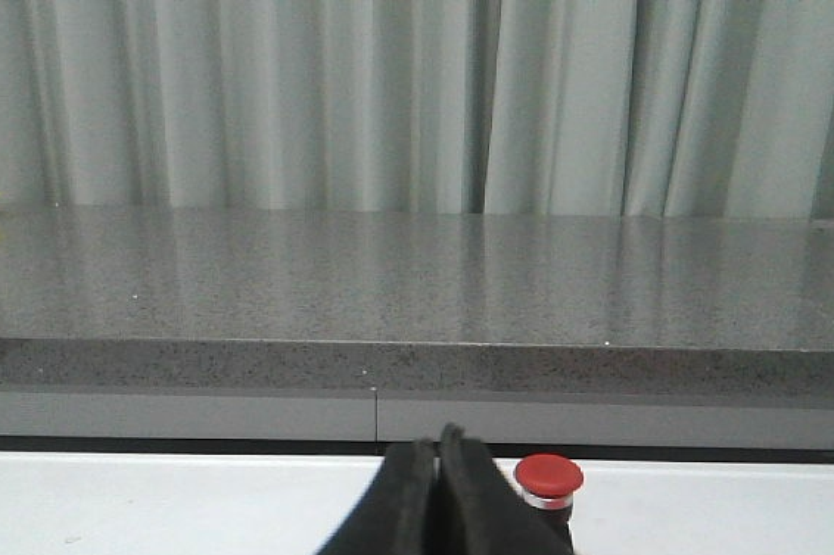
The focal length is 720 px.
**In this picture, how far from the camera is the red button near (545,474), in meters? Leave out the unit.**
0.402

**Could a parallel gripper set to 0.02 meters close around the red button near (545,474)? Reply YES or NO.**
NO

